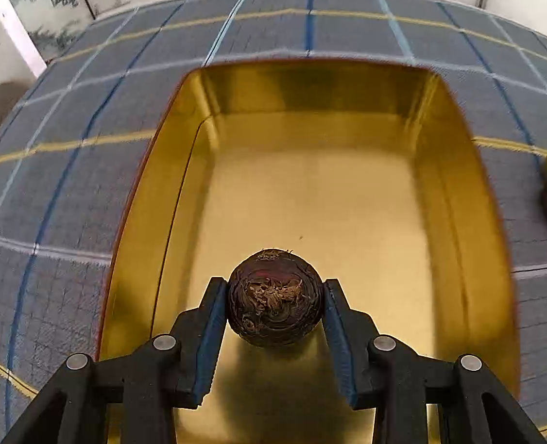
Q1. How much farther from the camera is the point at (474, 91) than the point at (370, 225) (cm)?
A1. approximately 4.9 cm

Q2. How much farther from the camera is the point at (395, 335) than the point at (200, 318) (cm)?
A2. approximately 4.9 cm

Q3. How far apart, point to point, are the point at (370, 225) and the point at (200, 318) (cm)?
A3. approximately 11.6 cm

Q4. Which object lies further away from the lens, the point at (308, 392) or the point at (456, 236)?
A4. the point at (456, 236)

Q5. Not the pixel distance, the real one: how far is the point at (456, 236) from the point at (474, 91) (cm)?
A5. approximately 16.9 cm

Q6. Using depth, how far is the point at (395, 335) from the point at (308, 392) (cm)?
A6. approximately 5.3 cm

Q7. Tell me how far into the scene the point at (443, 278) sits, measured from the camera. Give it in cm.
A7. approximately 14.8 cm

